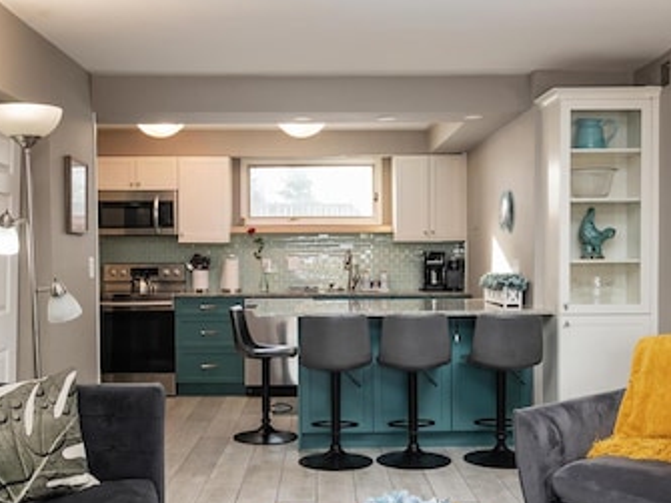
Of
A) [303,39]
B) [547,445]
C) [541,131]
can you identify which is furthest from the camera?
[541,131]

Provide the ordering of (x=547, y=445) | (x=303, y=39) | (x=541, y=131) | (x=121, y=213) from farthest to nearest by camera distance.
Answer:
(x=121, y=213) > (x=541, y=131) > (x=303, y=39) > (x=547, y=445)

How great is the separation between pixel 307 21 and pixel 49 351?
93.0 inches

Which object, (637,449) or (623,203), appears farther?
(623,203)

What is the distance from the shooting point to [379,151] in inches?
341

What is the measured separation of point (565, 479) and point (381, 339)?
2.09 meters

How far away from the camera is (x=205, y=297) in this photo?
8.04 meters

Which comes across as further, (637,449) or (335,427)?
(335,427)

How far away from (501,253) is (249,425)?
8.33 ft

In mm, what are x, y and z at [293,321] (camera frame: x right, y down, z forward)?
(-337, 560, 6893)

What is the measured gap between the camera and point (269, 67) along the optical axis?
230 inches

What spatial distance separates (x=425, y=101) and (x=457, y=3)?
1.77m

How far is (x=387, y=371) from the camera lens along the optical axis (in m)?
5.73

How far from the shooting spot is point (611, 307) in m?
5.66

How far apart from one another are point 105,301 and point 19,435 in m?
5.47

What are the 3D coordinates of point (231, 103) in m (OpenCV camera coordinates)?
(-0.73, -1.02, 6.10)

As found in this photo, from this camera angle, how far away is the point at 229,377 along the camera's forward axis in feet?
26.4

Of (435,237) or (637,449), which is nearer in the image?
(637,449)

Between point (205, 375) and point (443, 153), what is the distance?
10.4 ft

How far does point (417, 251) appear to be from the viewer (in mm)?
8948

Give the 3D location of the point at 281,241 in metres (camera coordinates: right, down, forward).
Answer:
(-0.55, -0.10, 8.82)

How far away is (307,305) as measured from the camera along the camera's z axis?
606 cm

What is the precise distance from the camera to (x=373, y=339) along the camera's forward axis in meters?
5.77
